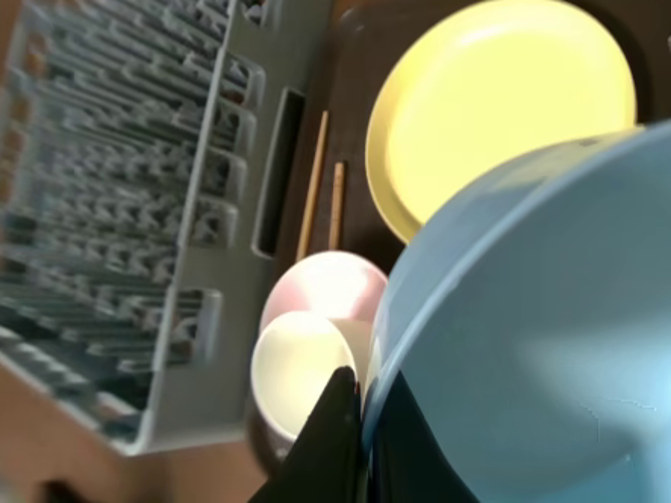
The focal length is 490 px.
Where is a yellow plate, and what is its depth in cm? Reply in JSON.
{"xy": [511, 84], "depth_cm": 33.4}
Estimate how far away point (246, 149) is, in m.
0.408
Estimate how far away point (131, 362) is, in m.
0.406
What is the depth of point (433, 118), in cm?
36.6
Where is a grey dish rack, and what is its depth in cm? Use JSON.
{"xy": [117, 246], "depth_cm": 57.9}
